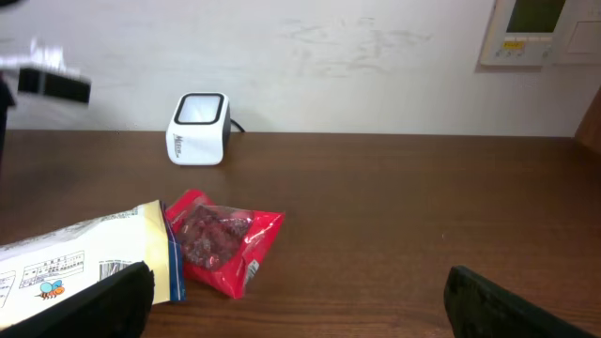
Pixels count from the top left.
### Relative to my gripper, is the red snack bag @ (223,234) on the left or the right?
left

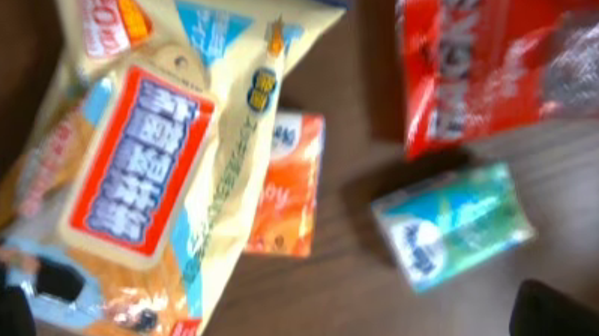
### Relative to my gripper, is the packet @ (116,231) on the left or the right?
left

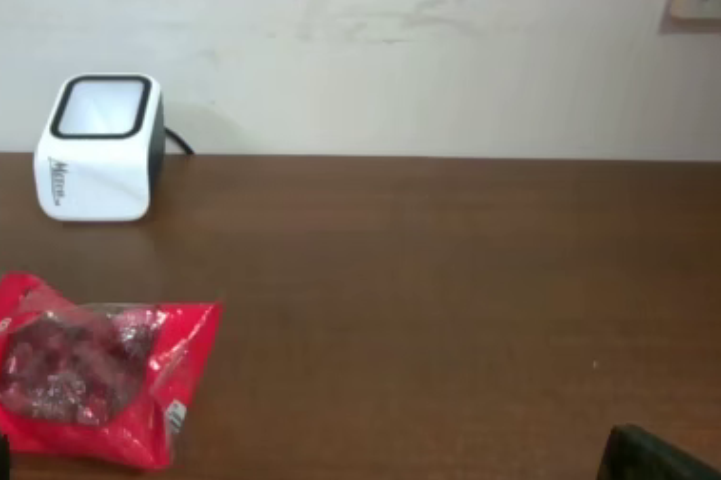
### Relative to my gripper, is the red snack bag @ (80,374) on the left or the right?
left

